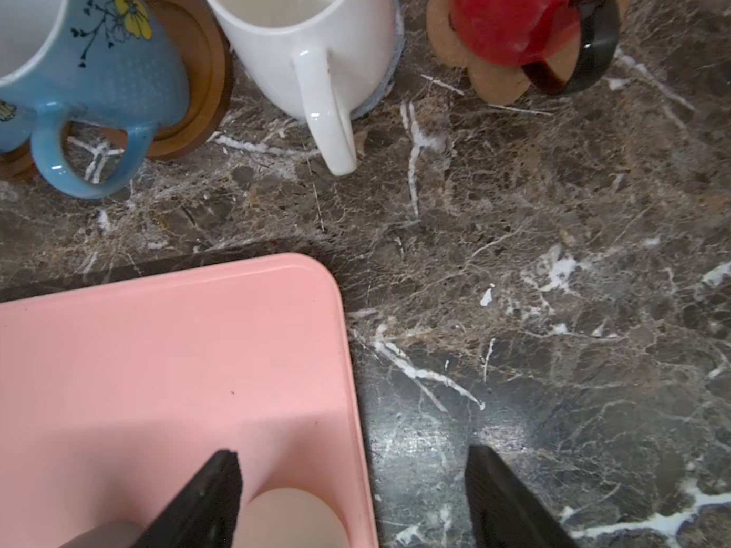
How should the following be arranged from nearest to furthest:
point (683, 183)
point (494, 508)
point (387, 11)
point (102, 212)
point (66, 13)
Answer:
point (494, 508) < point (66, 13) < point (387, 11) < point (683, 183) < point (102, 212)

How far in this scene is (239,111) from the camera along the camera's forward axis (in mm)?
245

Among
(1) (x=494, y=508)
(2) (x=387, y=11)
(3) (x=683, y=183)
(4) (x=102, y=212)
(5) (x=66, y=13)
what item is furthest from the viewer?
(4) (x=102, y=212)

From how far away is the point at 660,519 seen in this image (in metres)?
0.231

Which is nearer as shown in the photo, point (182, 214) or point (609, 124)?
point (609, 124)

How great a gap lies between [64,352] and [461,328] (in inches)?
11.64

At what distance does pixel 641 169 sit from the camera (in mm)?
221

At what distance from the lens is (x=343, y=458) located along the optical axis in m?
0.246

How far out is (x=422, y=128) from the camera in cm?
23.3

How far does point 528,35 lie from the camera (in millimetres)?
181

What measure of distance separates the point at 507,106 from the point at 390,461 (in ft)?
0.765

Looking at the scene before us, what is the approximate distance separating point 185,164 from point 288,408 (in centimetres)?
18.0

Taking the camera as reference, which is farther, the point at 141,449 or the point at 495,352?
the point at 141,449

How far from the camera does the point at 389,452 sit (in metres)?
0.246

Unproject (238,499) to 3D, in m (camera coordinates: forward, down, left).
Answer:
(0.096, 0.057, 0.035)

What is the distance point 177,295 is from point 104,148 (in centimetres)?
11.9

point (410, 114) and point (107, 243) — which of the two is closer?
point (410, 114)

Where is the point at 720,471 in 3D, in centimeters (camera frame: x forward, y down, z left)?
(22.6, 11.3, -21.7)

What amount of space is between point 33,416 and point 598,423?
409 mm

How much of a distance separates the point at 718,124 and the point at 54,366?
477 millimetres

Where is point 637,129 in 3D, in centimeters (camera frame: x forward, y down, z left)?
(22.0, -8.3, -16.6)

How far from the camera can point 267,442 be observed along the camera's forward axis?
251 mm

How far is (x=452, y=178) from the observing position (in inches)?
9.17
